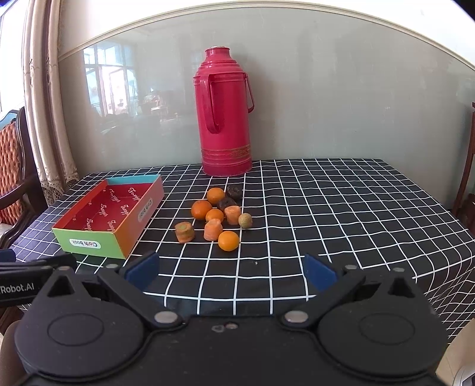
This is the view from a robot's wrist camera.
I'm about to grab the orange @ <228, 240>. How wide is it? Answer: About 3.2 centimetres.
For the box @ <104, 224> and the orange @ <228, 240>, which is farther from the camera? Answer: The box.
